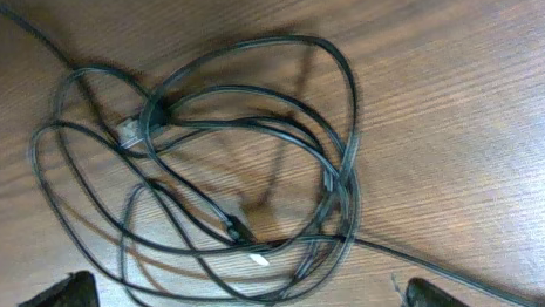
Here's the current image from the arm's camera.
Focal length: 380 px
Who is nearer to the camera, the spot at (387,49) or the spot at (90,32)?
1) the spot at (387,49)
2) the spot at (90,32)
1

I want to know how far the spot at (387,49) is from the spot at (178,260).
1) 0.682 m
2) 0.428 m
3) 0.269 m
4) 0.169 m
4

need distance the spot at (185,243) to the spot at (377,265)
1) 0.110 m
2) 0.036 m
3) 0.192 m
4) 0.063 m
1

